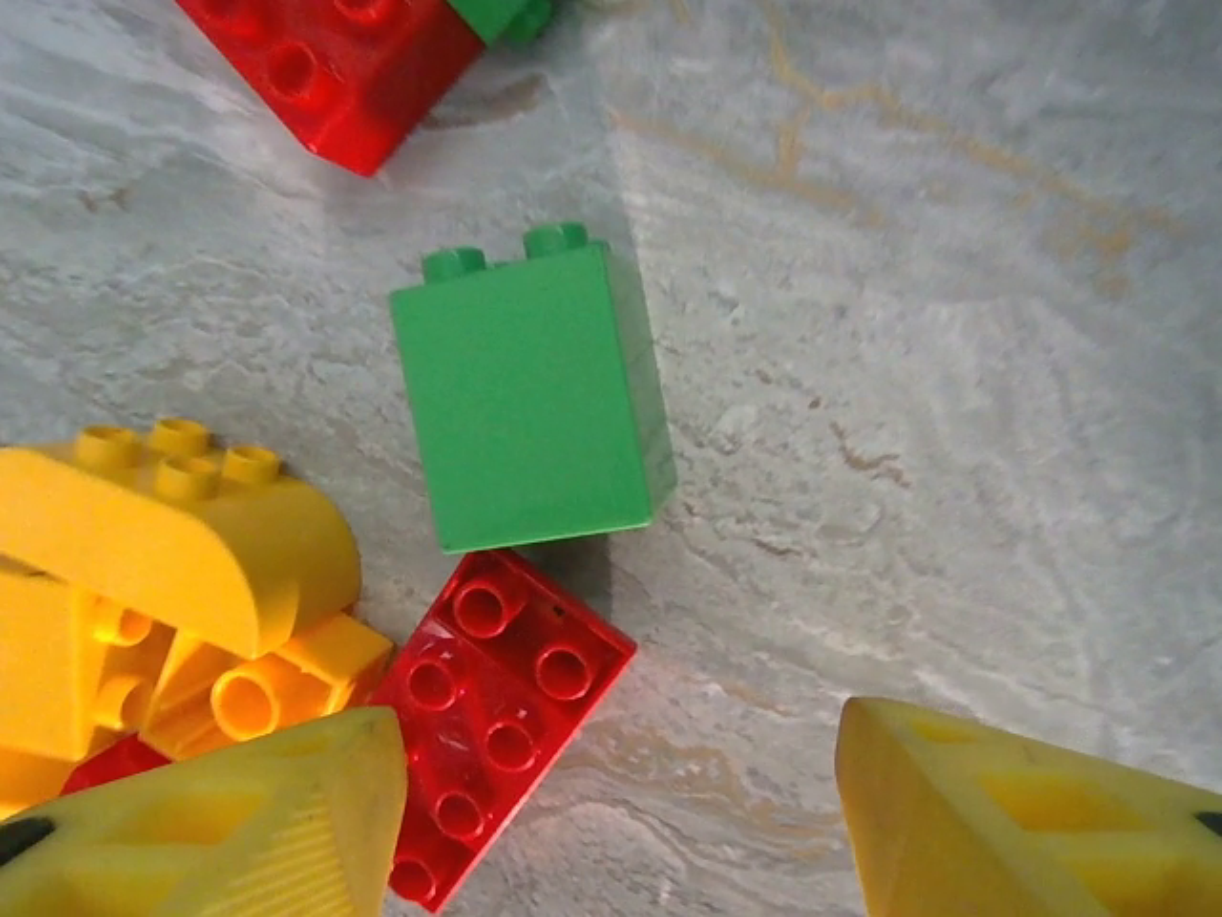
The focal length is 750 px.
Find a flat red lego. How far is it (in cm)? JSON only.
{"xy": [487, 717], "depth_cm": 12.3}
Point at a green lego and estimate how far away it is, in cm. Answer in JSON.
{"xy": [529, 392], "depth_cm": 10.2}
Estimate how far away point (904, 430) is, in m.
0.123
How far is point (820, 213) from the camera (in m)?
0.122
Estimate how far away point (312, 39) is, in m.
0.114
